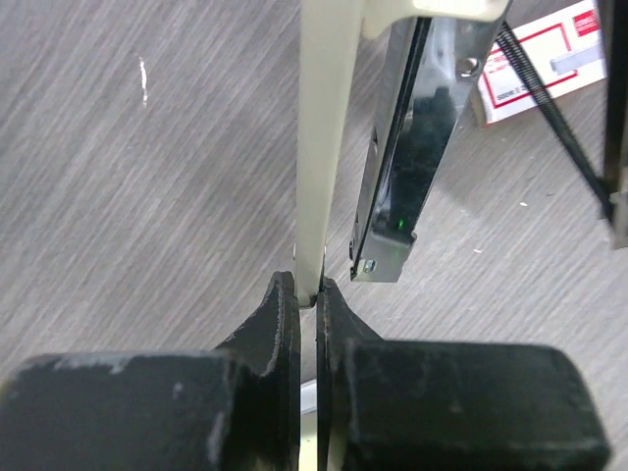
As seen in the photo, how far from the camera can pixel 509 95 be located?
188 mm

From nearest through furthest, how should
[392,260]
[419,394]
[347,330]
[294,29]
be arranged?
[419,394], [347,330], [392,260], [294,29]

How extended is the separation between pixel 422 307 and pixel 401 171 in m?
0.129

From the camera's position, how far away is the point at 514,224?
0.682 ft

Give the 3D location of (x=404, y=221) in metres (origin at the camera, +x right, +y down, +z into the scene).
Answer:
(0.028, -0.005, 0.121)

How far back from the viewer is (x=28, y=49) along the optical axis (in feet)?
0.671

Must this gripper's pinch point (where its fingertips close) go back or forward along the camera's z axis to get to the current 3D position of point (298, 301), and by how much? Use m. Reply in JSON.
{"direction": "back", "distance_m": 0.033}

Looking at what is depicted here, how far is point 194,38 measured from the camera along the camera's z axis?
0.201 meters

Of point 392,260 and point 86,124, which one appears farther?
point 86,124

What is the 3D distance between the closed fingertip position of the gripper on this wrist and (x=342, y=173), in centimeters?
8.0

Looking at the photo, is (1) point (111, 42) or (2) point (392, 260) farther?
(1) point (111, 42)

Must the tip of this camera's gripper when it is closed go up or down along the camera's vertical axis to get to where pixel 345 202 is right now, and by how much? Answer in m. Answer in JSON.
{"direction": "up", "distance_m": 0.037}

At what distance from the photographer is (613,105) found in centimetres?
10.1

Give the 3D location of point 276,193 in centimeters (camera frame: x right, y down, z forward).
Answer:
(-2.1, -2.4, 21.0)

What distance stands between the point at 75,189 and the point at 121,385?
0.721 ft

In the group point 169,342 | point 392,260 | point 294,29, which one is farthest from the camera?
point 169,342

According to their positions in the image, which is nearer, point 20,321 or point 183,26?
point 183,26

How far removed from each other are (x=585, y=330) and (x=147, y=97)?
274 millimetres

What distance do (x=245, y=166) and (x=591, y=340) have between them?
21.6 cm

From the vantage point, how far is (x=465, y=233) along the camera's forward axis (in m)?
0.209

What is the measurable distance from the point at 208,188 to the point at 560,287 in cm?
20.2

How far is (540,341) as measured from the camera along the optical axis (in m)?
0.216

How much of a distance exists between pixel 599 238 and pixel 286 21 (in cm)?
20.4

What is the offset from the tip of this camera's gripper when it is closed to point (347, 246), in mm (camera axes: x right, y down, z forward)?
(21, -13, 63)

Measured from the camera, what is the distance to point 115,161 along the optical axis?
8.30 inches

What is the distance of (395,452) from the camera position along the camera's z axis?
29mm

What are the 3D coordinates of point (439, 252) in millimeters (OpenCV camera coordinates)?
(68, 8, 211)
